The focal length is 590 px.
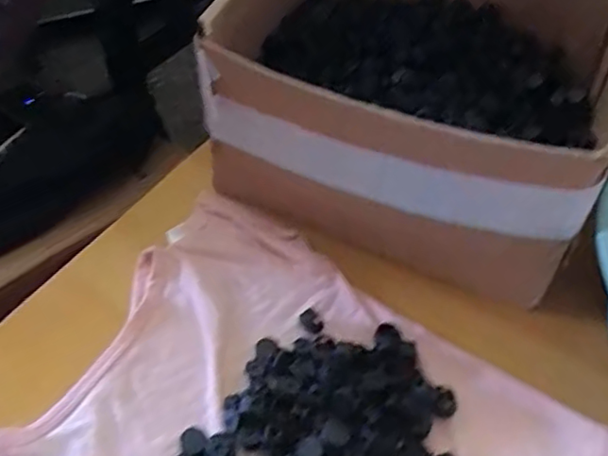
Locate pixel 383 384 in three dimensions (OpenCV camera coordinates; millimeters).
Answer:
(48, 94, 367)

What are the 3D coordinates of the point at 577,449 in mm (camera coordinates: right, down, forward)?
(161, 130, 365)

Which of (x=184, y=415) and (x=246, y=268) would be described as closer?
(x=184, y=415)

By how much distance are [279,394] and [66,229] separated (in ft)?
0.891

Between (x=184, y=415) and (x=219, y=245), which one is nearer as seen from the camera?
(x=184, y=415)

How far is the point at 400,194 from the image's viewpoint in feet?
1.254

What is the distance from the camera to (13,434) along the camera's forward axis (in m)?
0.354

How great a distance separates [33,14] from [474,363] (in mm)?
660

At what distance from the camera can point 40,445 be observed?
0.355m

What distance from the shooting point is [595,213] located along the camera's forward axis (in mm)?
367

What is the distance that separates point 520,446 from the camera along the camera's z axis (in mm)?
367

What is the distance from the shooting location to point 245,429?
35.7 centimetres

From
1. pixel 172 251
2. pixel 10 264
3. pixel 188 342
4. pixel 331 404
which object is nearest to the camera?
pixel 331 404

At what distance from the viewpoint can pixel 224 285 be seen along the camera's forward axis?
1.423 feet

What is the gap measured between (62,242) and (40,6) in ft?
1.238

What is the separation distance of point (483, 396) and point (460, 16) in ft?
1.021

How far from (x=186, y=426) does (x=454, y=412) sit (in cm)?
16.4

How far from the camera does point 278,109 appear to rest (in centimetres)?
38.6

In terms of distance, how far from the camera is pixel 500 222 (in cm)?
37.1

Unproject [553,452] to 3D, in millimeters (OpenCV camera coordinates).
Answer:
(147, 132, 365)

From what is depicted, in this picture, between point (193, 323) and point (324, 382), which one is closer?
point (324, 382)

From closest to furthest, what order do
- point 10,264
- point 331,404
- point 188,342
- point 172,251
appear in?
point 331,404 → point 188,342 → point 172,251 → point 10,264

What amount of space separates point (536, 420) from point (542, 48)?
0.979 feet
